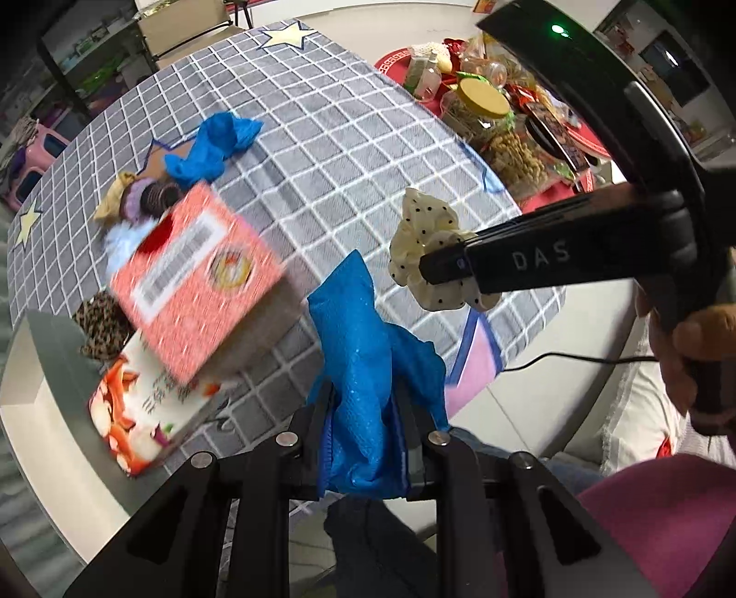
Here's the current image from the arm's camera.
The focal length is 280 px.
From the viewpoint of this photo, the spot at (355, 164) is 29.6 cm away.
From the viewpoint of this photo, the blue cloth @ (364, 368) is 10.0 cm away.
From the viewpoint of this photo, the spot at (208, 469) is 6.1 cm away.
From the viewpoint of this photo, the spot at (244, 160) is 28.5 cm away.
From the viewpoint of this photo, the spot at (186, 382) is 11.3 cm away.
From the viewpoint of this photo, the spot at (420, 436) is 7.9 cm away.
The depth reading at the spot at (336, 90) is 32.1 cm.
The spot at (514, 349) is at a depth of 28.8 cm.
